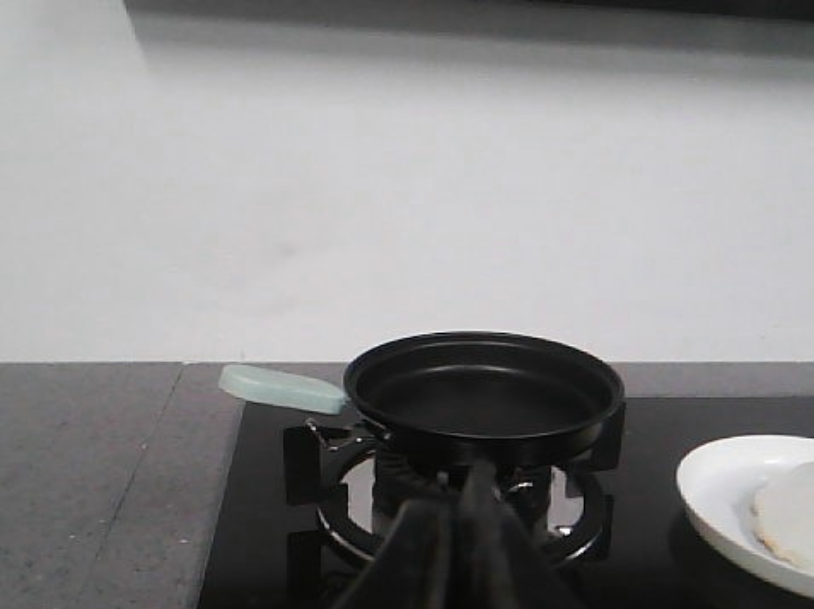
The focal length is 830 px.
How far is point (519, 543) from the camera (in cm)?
10.4
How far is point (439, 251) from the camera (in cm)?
74.1
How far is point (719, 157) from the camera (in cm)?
74.5
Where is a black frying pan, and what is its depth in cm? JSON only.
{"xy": [454, 400], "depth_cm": 54.1}
